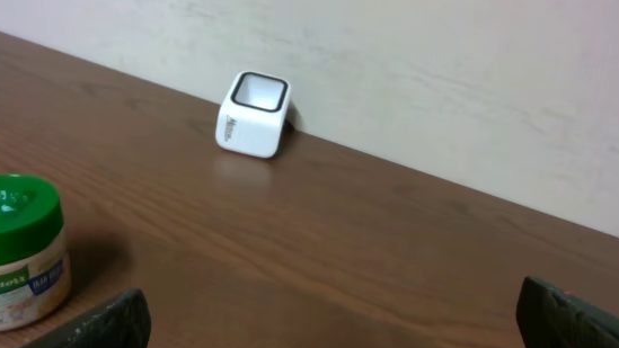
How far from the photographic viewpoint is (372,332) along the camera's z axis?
296mm

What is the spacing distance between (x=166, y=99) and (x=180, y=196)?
0.942 feet

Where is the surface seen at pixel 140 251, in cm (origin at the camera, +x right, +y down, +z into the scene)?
(-14.7, 6.8, 32.3)

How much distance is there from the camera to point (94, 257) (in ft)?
1.006

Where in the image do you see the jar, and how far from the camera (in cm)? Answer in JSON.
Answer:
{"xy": [8, 251], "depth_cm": 21.2}

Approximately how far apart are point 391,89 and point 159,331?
0.461 m

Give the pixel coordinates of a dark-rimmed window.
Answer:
[261,91]

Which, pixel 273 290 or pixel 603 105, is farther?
pixel 603 105

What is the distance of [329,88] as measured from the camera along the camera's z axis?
60.1 cm

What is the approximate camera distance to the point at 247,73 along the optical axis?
552 mm

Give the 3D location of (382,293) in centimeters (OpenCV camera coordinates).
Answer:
(6.9, 11.2, 33.7)

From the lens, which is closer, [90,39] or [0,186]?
[0,186]

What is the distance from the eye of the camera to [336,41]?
0.567 metres

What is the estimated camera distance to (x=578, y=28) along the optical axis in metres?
0.471

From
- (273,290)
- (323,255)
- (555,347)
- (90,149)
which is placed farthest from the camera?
(90,149)

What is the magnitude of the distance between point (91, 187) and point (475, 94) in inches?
20.27

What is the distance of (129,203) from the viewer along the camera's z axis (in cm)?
37.5

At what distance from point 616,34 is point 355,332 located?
1.673 feet

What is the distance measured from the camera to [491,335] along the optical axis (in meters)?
0.319
